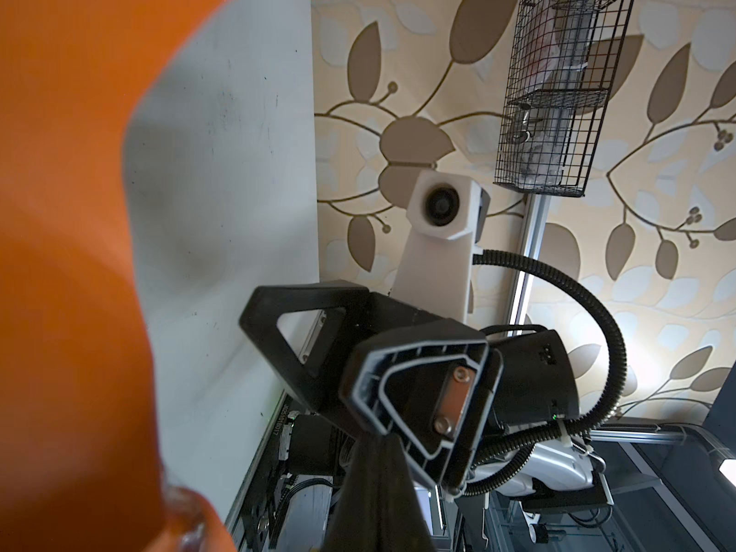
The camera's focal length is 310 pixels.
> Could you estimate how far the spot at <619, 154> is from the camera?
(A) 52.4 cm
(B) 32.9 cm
A
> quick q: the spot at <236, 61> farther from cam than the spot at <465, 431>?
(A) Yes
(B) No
A
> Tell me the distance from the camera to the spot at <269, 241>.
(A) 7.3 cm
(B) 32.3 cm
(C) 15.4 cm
B
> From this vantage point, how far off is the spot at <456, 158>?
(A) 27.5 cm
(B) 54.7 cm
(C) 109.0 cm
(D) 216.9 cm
B
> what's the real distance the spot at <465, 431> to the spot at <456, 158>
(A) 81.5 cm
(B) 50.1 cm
B
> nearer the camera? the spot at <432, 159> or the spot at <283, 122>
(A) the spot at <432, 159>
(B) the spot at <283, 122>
B
